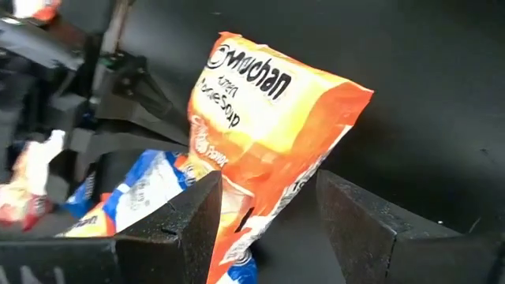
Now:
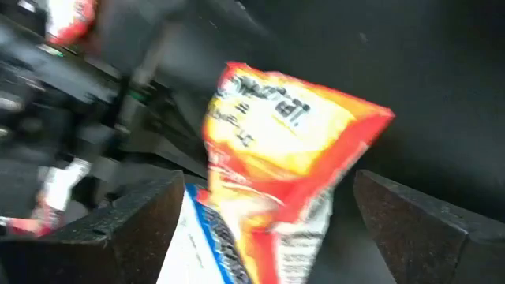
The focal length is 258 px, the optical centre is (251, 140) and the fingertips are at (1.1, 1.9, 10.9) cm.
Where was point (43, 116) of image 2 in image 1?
[7, 81]
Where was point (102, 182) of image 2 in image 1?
[81, 151]
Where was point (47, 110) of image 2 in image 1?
[11, 76]
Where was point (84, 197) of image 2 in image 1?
[61, 170]
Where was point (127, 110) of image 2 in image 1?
[97, 77]
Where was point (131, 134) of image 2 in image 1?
[103, 101]
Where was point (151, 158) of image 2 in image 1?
[127, 127]
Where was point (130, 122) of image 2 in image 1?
[100, 89]
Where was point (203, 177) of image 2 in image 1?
[182, 144]
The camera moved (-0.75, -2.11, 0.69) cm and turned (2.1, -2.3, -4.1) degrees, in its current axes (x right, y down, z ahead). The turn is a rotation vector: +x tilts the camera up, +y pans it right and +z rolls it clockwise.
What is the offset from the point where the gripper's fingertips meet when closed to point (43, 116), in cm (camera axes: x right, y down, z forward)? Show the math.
Same point in image 1: (7, 81)
Lens distortion: small
Corrected for the turn = (7, 81) rotated by (-2.1, 2.3, 4.1) degrees = (32, 77)
Shift in y = 77 - 116 = -39 px
Pixels from centre = 77 - 140 = -63 px
Depth = (focal length * move down - pixels from centre * move ahead) / shift = (258 * (-2.11) - (-63) * 0.69) / (-39) = (-544.38 - (-43.47)) / (-39) = -500.91 / (-39) = 12.8 cm
Right of the camera ~ -10.5 cm
Down from the camera ~ -1.2 cm
Offset = (right, down, depth) - fingertips = (-10.5, -1.2, 12.8) - (1.1, 1.9, 10.9) = (-11.6, -3.1, 1.9) cm
If I closed now, would that point be between the fingertips? no
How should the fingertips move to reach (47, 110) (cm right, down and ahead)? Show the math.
Same point in image 1: (11, 76)
Lens distortion: small
Corrected for the turn = (11, 76) rotated by (-2.1, 2.3, 4.1) degrees = (36, 72)
Shift in y = 72 - 110 = -38 px
Pixels from centre = 72 - 140 = -68 px
Depth = (focal length * move down - pixels from centre * move ahead) / shift = (258 * (-2.11) - (-68) * 0.69) / (-38) = (-544.38 - (-46.92)) / (-38) = -497.46 / (-38) = 13.1 cm
Right of the camera = (x - centre x) * depth / focal length = (47 - 251) * 13.1 / 258 = -10.4 cm
Down from the camera = (y - centre y) * depth / focal length = (110 - 140) * 13.1 / 258 = -1.5 cm
Offset = (right, down, depth) - fingertips = (-10.4, -1.5, 13.1) - (1.1, 1.9, 10.9) = (-11.5, -3.4, 2.2) cm
If I closed now, would that point be between the fingertips? no
